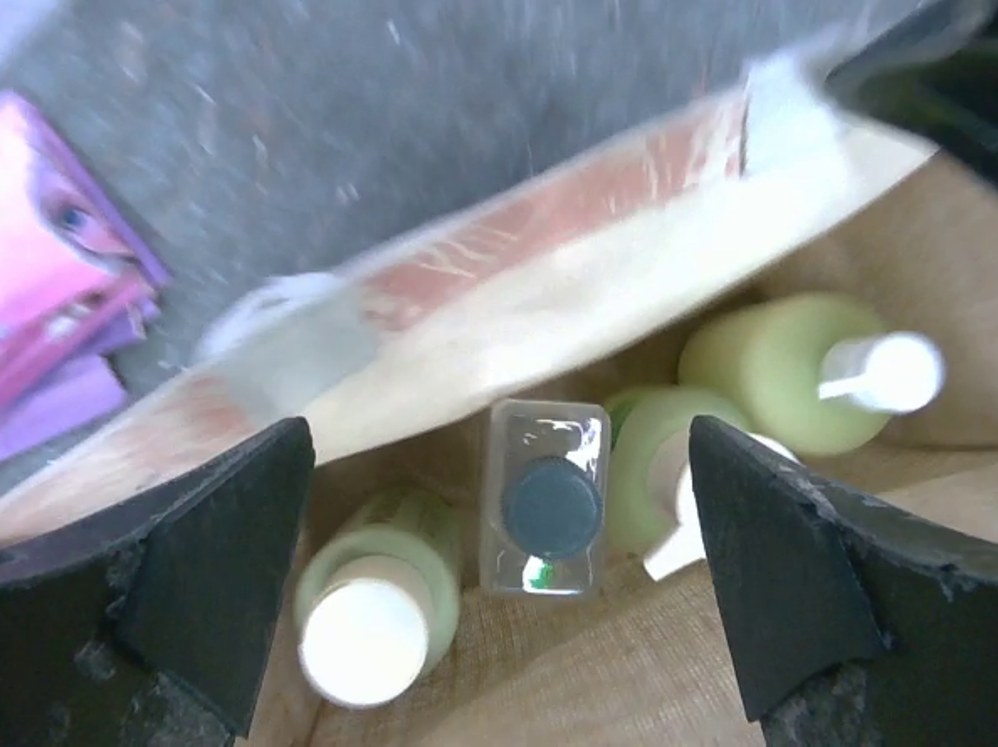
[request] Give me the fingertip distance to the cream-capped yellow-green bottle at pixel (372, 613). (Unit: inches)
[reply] Around 5.2 inches to the cream-capped yellow-green bottle at pixel (372, 613).
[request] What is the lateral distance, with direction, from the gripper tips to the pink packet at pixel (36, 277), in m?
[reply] 0.252 metres to the left to line up with the pink packet at pixel (36, 277).
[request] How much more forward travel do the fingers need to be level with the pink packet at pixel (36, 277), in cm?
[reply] Close to 17.3 centimetres.
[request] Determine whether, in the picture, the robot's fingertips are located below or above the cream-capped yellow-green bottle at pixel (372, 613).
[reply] In the picture, the robot's fingertips are above the cream-capped yellow-green bottle at pixel (372, 613).
